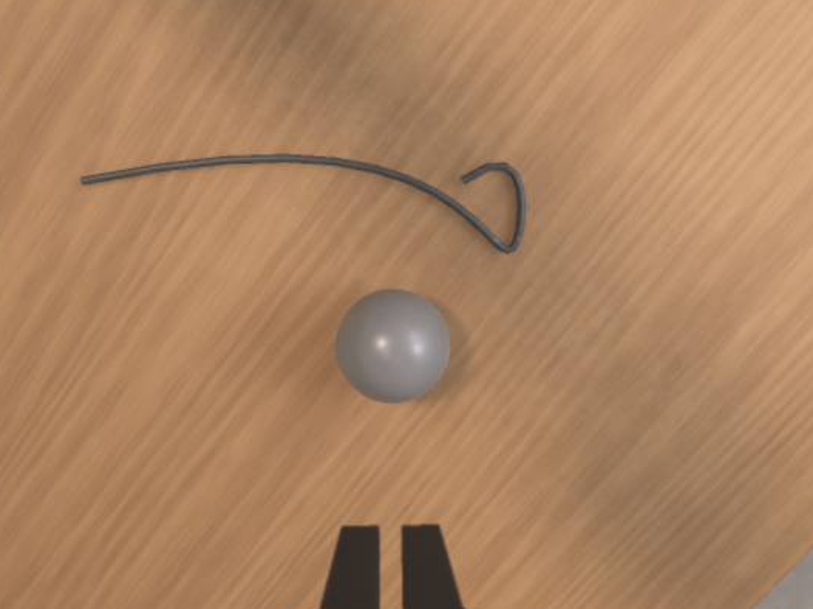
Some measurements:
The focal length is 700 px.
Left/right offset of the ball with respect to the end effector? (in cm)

0.2 cm right.

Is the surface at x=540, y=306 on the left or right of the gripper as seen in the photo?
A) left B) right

B

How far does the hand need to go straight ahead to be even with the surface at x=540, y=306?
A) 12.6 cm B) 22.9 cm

B

